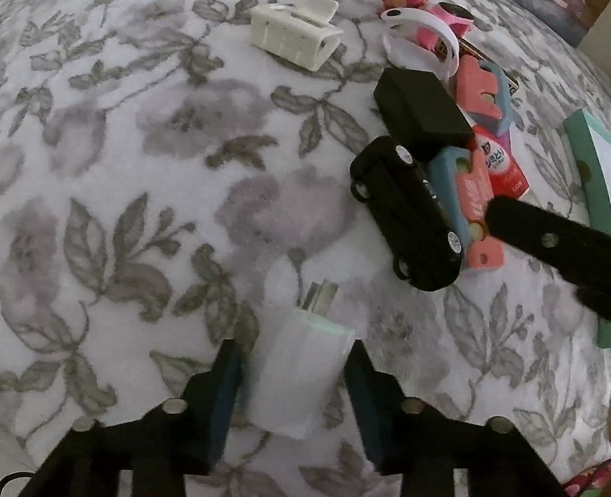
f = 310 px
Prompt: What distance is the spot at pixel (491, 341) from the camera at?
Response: About 15.3 cm from the camera.

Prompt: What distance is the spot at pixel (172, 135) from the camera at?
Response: About 15.2 cm from the camera.

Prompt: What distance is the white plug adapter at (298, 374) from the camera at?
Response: About 9.8 cm from the camera.

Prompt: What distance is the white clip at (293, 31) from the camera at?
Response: About 15.2 cm from the camera.

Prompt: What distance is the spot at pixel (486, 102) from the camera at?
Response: About 16.9 cm from the camera.

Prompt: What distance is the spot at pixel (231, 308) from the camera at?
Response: About 13.6 cm from the camera.

